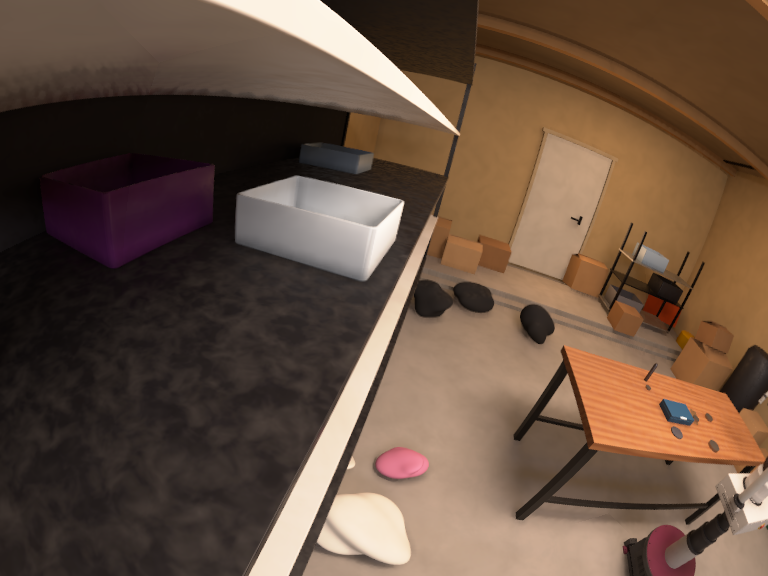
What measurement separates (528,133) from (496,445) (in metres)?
4.18

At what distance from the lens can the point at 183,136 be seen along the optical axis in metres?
1.26

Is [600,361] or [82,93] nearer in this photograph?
[82,93]

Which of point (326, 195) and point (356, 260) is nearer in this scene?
point (356, 260)

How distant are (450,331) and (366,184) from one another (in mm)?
1655

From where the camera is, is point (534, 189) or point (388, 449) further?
point (534, 189)

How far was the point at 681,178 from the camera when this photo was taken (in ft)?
11.98

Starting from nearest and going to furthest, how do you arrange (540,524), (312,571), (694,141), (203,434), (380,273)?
(203,434), (380,273), (312,571), (540,524), (694,141)

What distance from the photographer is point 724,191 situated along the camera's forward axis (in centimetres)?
338.5

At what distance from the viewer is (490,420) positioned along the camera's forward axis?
2.13 m

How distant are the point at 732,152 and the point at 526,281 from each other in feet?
12.77

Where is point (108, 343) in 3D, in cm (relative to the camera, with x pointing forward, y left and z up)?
(45.6, 50.2, -10.1)

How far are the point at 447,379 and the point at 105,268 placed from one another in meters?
2.29

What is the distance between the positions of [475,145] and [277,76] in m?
4.78

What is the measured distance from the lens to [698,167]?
136.14 inches

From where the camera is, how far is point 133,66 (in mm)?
174

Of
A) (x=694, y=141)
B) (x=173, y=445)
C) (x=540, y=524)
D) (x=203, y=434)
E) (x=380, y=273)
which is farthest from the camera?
(x=694, y=141)

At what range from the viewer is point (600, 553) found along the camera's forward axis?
1211 millimetres

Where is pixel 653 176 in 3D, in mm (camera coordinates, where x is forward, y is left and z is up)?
(3818, -4228, 1749)

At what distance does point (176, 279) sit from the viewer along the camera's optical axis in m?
0.68

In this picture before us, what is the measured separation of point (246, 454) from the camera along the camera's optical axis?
1.236ft

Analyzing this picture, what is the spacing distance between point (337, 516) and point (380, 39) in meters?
2.69

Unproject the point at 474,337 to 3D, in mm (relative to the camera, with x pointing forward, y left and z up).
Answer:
(3028, -850, -465)
